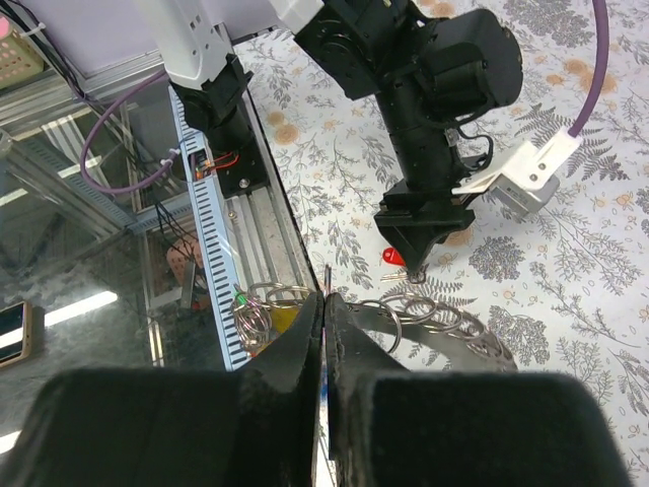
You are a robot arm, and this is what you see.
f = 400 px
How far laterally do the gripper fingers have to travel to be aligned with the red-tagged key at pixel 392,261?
7.8 centimetres right
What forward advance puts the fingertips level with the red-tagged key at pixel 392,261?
21.6 centimetres
